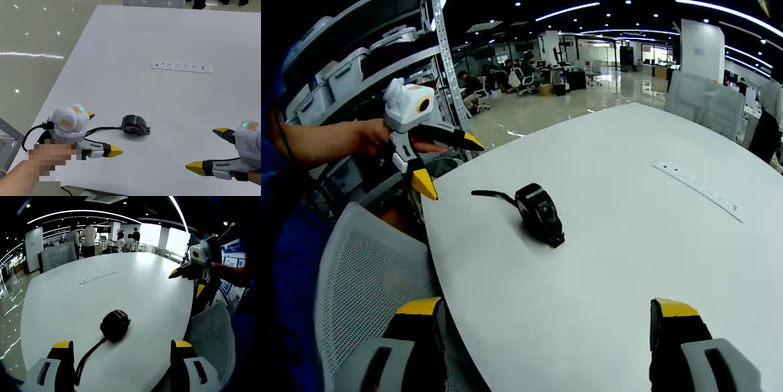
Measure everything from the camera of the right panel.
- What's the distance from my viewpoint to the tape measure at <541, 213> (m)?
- 0.309 meters
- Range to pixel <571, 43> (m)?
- 4.517 meters
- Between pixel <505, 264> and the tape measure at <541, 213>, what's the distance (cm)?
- 10.7 centimeters
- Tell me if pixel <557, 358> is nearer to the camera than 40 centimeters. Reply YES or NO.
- YES
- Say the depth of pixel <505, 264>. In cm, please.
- 31.8 centimeters
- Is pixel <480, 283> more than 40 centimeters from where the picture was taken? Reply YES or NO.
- NO
